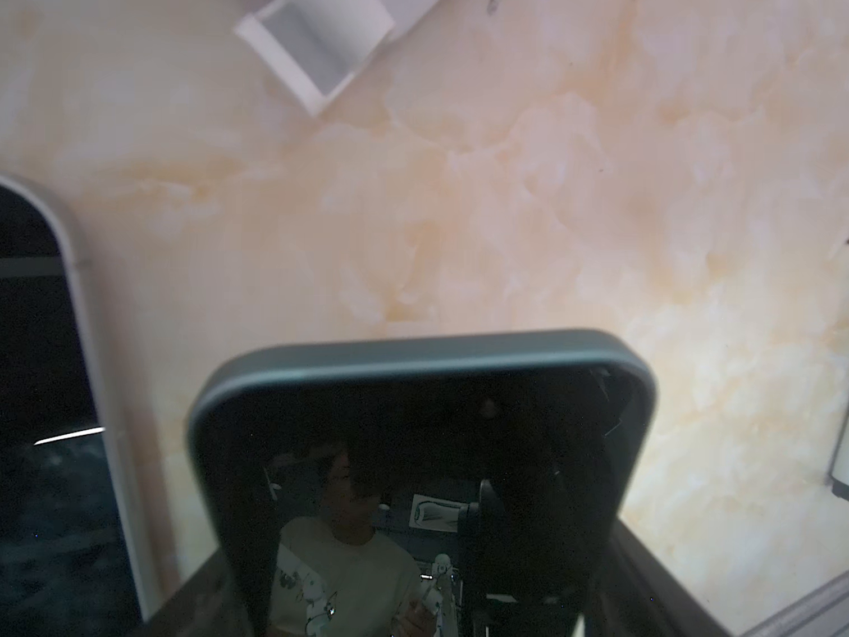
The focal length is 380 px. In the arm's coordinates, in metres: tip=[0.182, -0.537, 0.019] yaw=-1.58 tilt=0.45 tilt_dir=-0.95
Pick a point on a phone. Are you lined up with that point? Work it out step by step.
Phone: pixel (26, 554)
Where the gripper would land: (400, 475)
Gap right in the picture ≈ -0.078 m
Gap up in the picture ≈ 0.008 m (measured in the arm's xy plane; from this camera angle, the point appears below the landing spot)
Picture right, in the arm's axes = (cos(yaw), sin(yaw)) = (cos(-1.58), sin(-1.58)) = (-0.009, -1.000)
Picture up, in the arm's axes = (-sin(yaw), cos(yaw)) = (1.000, -0.009)
Move = gap right * picture right + gap up * picture up = -0.078 * (-0.009, -1.000) + 0.008 * (1.000, -0.009) = (0.009, 0.078) m
Goal = tip + move = (0.182, -0.537) + (0.009, 0.078) = (0.191, -0.459) m
Distance to move = sqrt(0.009^2 + 0.078^2) = 0.079 m
Lined up (within 0.02 m)? 0.079 >= 0.02, so no
